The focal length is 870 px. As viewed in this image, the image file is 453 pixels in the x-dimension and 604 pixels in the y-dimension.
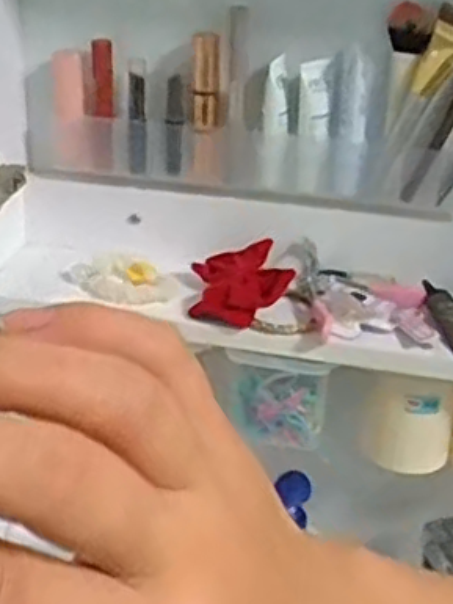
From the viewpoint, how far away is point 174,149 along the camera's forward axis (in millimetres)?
654

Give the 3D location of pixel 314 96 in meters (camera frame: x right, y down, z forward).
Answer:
(0.062, -0.146, 0.615)

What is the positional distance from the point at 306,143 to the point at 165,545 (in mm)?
492

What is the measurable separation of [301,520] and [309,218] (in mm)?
249

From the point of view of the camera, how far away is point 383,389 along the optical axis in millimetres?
646

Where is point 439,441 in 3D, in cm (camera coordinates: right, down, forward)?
(15.7, 10.2, 66.4)

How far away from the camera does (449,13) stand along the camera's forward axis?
22.85 inches

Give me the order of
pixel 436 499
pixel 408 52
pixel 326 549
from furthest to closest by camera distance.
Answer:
pixel 436 499
pixel 408 52
pixel 326 549

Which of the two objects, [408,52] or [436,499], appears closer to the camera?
[408,52]

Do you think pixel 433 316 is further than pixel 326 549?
Yes

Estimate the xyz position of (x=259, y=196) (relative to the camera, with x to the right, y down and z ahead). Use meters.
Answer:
(0.025, -0.080, 0.659)

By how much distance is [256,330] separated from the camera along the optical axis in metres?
0.61

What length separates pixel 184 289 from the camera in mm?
645

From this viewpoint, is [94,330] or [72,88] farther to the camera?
[72,88]

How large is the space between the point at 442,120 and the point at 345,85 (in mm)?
73

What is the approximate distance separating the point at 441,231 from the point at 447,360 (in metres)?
0.10

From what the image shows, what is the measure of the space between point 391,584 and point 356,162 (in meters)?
0.42

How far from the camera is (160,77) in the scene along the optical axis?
0.64 metres

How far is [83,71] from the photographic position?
2.142ft

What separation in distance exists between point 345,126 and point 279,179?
6.2cm

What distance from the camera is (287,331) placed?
0.60 meters

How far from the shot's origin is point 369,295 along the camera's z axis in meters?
0.63

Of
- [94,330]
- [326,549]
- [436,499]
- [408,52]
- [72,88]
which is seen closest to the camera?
[94,330]
